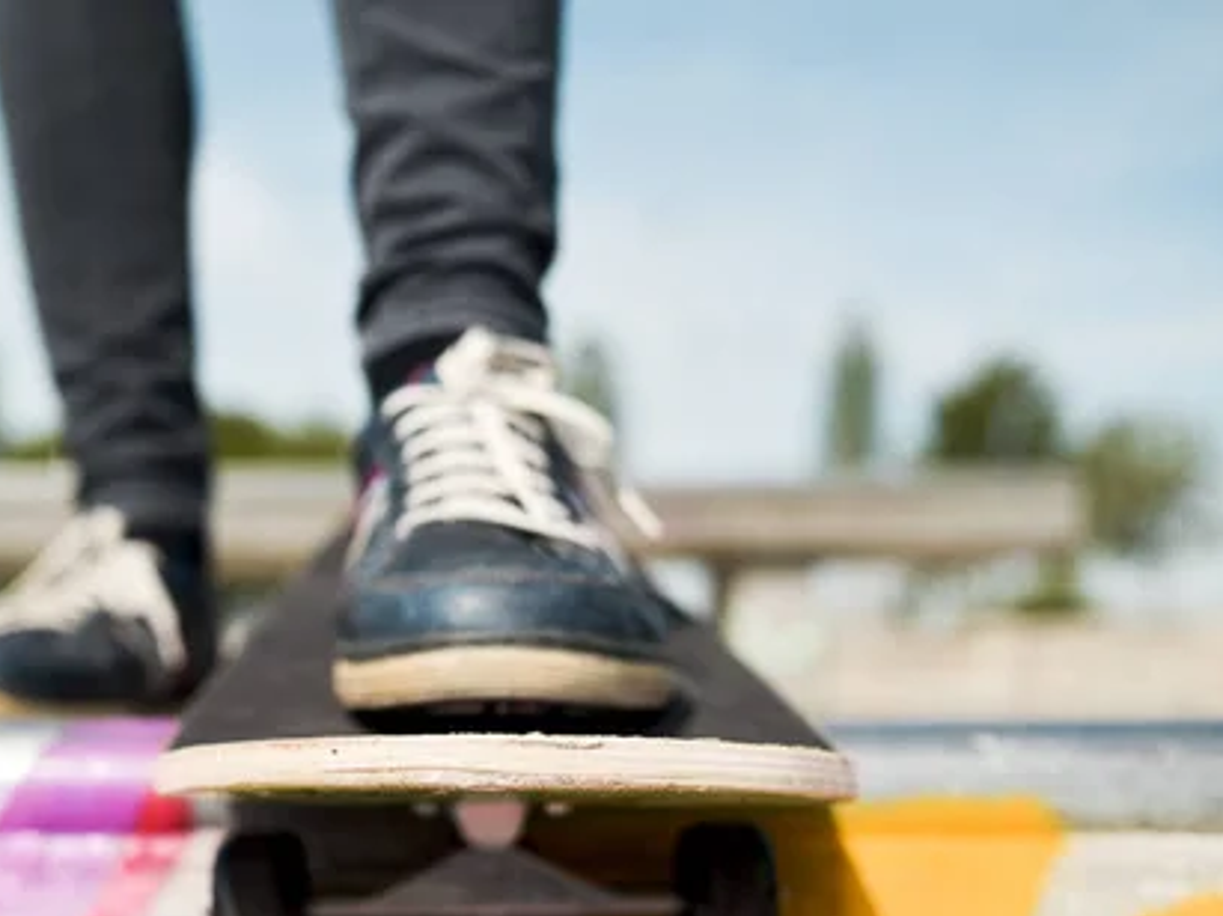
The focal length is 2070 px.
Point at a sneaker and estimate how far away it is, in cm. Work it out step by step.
Location: (495, 551)
Edge pixels: (456, 343), (528, 709)
Apparent size = √((528 - 456)² + (709 - 343)²) = 373 px
Real size ≈ 12.3 cm
Depth = focal length × real size / apparent size = 2070 × 12.3 / 373 = 68.3 cm
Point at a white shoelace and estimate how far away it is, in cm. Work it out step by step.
Location: (501, 447)
Edge pixels: (388, 397), (662, 527)
Apparent size = √((662 - 388)² + (527 - 397)²) = 303 px
Real size ≈ 10.7 cm
Depth = focal length × real size / apparent size = 2070 × 10.7 / 303 = 73.1 cm
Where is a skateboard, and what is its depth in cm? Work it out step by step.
Location: (477, 801)
Edge pixels: (156, 783), (852, 795)
Apparent size = √((852 - 156)² + (795 - 783)²) = 696 px
Real size ≈ 21.8 cm
Depth = focal length × real size / apparent size = 2070 × 21.8 / 696 = 64.8 cm
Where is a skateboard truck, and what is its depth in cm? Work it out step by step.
Location: (492, 896)
Edge pixels: (212, 902), (772, 890)
Apparent size = √((772 - 212)² + (902 - 890)²) = 560 px
Real size ≈ 17.6 cm
Depth = focal length × real size / apparent size = 2070 × 17.6 / 560 = 65.1 cm
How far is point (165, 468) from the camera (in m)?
0.96
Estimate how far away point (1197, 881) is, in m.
0.67
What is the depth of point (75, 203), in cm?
94.7
